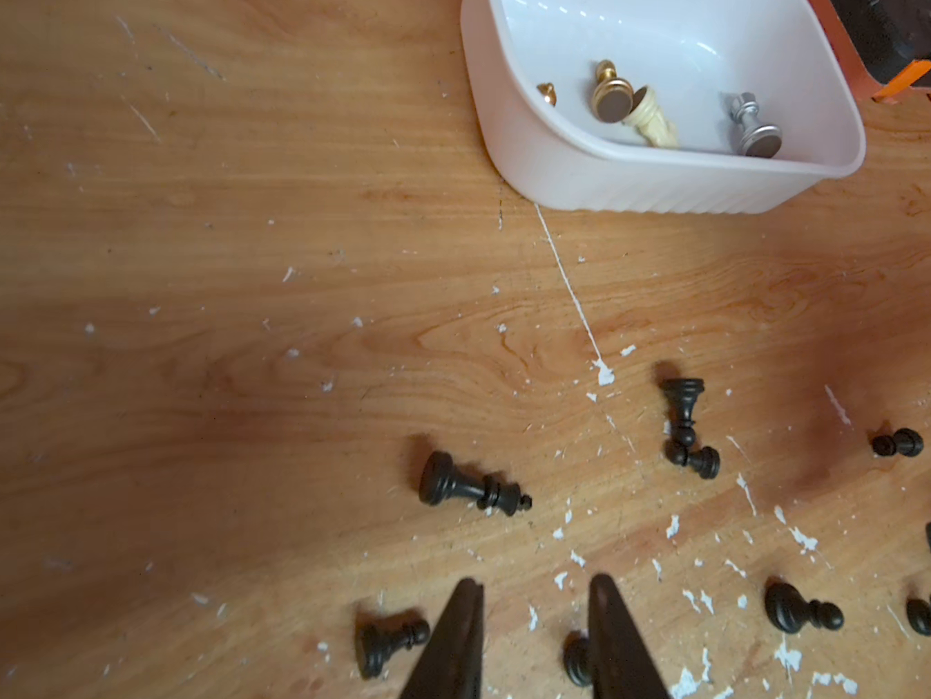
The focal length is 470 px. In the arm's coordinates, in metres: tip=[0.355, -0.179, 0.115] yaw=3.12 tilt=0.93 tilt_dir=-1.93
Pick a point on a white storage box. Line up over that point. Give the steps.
White storage box: pixel (702, 24)
Going straight down, the gripper lands at: (432, 570)
Gap right in the picture ≈ 0.165 m
Gap up in the picture ≈ 0.334 m
Picture right, in the arm's axes = (cos(yaw), sin(yaw)) = (cos(3.12), sin(3.12)) = (-1.000, 0.022)
Picture up, in the arm's axes = (-sin(yaw), cos(yaw)) = (-0.022, -1.000)
Move = gap right × picture right + gap up × picture up = 0.165 × (-1.000, 0.022) + 0.334 × (-0.022, -1.000) = (-0.172, -0.330) m
Target = tip + move = (0.355, -0.179) + (-0.172, -0.330) = (0.183, -0.509) m
Distance to move = √((-0.172)² + (-0.330)²) = 0.372 m
Lined up before moving (within 0.02 m)? 0.372 ≥ 0.02, so no
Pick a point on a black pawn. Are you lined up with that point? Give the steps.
Black pawn: pixel (790, 612)
Going straight down, the gripper lands at: (432, 570)
Gap right in the picture ≈ 0.173 m
Gap up in the picture ≈ -0.021 m
Picture right, in the arm's axes = (cos(yaw), sin(yaw)) = (cos(3.12), sin(3.12)) = (-1.000, 0.022)
Picture up, in the arm's axes = (-sin(yaw), cos(yaw)) = (-0.022, -1.000)
Move = gap right × picture right + gap up × picture up = 0.173 × (-1.000, 0.022) + (-0.021) × (-0.022, -1.000) = (-0.173, 0.025) m
Target = tip + move = (0.355, -0.179) + (-0.173, 0.025) = (0.182, -0.154) m
Distance to move = √((-0.173)² + 0.025²) = 0.175 m
Lined up (within 0.02 m)? 0.175 ≥ 0.02, so no
